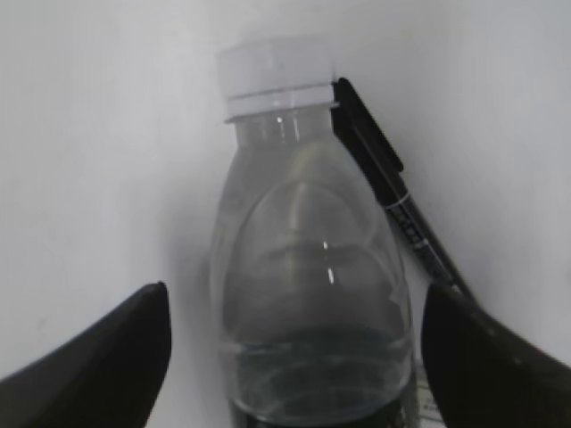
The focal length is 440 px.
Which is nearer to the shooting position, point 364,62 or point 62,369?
point 62,369

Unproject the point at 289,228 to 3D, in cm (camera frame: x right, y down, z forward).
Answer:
(0.1, 0.8, 11.6)

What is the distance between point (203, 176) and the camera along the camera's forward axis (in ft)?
0.511

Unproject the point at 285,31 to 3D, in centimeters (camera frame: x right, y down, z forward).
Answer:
(0.0, -5.5, 14.6)

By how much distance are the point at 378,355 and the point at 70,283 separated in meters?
0.114

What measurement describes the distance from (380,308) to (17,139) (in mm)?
130

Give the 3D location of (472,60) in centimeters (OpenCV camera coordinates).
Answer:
(6.3, -4.7, 15.0)

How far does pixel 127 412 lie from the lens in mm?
94

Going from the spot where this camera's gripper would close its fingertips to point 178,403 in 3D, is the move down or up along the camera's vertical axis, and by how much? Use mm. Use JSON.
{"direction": "down", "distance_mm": 46}

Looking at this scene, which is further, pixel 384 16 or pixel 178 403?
pixel 178 403

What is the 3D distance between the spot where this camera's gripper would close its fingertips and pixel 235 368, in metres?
0.022

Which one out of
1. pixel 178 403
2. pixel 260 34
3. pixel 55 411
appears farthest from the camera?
pixel 178 403

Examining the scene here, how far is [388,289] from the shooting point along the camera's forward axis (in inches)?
4.76

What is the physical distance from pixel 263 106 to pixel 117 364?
7.0 centimetres

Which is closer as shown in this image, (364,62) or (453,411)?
(453,411)

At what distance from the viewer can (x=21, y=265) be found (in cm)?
16.0

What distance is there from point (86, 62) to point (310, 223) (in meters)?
0.093

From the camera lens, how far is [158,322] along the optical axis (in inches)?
4.32

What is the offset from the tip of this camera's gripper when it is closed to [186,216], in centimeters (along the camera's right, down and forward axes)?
(-3.8, -2.9, 3.9)

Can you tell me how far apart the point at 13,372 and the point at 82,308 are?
0.039m

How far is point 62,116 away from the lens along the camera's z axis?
0.149m

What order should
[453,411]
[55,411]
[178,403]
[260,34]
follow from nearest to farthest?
[55,411], [453,411], [260,34], [178,403]

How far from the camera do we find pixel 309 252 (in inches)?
4.51

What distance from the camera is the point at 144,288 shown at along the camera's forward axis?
0.375 ft

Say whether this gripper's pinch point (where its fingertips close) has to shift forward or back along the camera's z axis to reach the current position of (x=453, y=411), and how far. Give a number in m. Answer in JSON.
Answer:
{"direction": "back", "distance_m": 0.019}

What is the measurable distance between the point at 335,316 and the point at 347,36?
0.091 m

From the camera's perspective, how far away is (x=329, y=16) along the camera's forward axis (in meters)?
0.145
